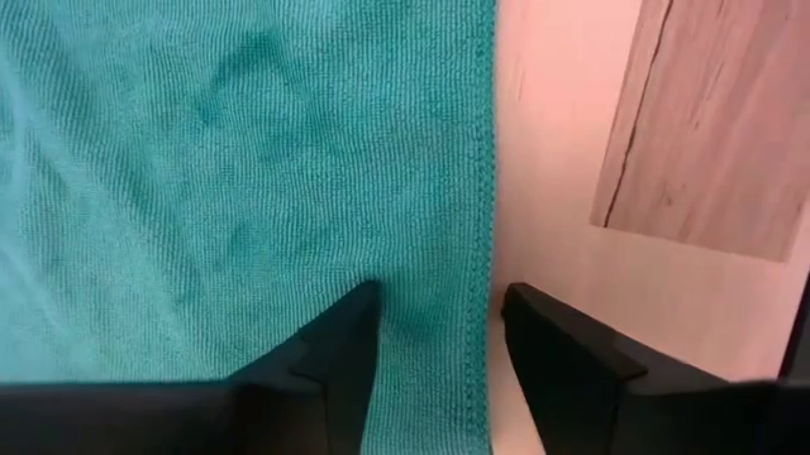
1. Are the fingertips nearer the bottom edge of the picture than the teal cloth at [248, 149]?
yes
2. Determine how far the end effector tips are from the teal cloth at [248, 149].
approx 65 mm
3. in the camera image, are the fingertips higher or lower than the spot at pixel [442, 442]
higher
